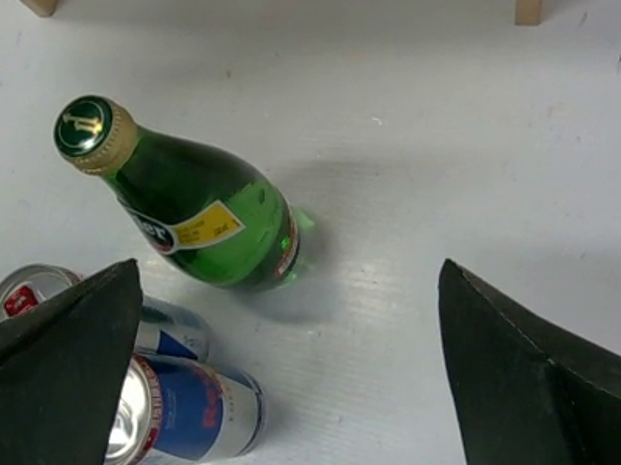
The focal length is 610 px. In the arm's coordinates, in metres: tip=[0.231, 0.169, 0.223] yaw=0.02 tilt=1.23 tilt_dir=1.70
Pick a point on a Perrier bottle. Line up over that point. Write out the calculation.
Perrier bottle: at (204, 207)
Spot straight below the gripper: (420, 356)
Error right in the image ≈ -0.074 m
Error up in the image ≈ 0.055 m
Image right, in the arm's axes = (cos(yaw), sin(yaw)) = (cos(0.02), sin(0.02)) = (1.000, 0.020)
Image up, in the arm's axes = (-sin(yaw), cos(yaw)) = (-0.020, 1.000)
Move = error right · image right + error up · image up = -0.074 · (1.000, 0.020) + 0.055 · (-0.020, 1.000) = (-0.075, 0.054) m
Goal = tip + move = (0.231, 0.169) + (-0.075, 0.054) = (0.156, 0.223) m
Distance to move = √((-0.075)² + 0.054²) = 0.092 m
Already lined up (within 0.02 m)? 0.092 ≥ 0.02, so no
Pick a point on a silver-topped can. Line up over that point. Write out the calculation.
Silver-topped can: at (168, 330)
Spot straight below the gripper: (420, 356)
Error right in the image ≈ -0.125 m
Error up in the image ≈ 0.011 m
Image right, in the arm's axes = (cos(yaw), sin(yaw)) = (cos(0.02), sin(0.02)) = (1.000, 0.020)
Image up, in the arm's axes = (-sin(yaw), cos(yaw)) = (-0.020, 1.000)
Move = error right · image right + error up · image up = -0.125 · (1.000, 0.020) + 0.011 · (-0.020, 1.000) = (-0.125, 0.008) m
Goal = tip + move = (0.231, 0.169) + (-0.125, 0.008) = (0.106, 0.177) m
Distance to move = √((-0.125)² + 0.008²) = 0.125 m
Already lined up (within 0.02 m)? 0.125 ≥ 0.02, so no
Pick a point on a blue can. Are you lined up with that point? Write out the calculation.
Blue can: at (187, 412)
Spot straight below the gripper: (420, 356)
Error right in the image ≈ -0.087 m
Error up in the image ≈ -0.031 m
Image right, in the arm's axes = (cos(yaw), sin(yaw)) = (cos(0.02), sin(0.02)) = (1.000, 0.020)
Image up, in the arm's axes = (-sin(yaw), cos(yaw)) = (-0.020, 1.000)
Move = error right · image right + error up · image up = -0.087 · (1.000, 0.020) + (-0.031) · (-0.020, 1.000) = (-0.086, -0.033) m
Goal = tip + move = (0.231, 0.169) + (-0.086, -0.033) = (0.145, 0.136) m
Distance to move = √((-0.086)² + (-0.033)²) = 0.092 m
Lined up (within 0.02 m)? 0.092 ≥ 0.02, so no
